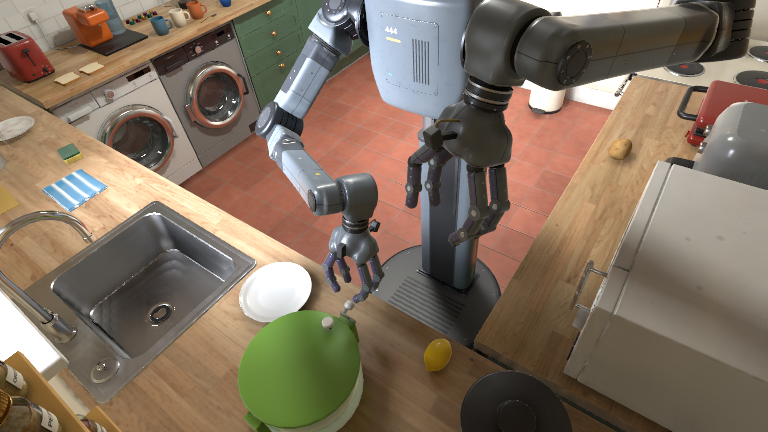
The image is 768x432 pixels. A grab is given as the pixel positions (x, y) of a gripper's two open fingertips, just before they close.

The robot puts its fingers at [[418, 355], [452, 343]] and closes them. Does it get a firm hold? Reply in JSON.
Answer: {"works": true}

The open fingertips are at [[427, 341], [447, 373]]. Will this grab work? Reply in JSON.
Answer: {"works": true}

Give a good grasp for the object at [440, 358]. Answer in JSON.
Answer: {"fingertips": [[420, 355], [455, 357]]}

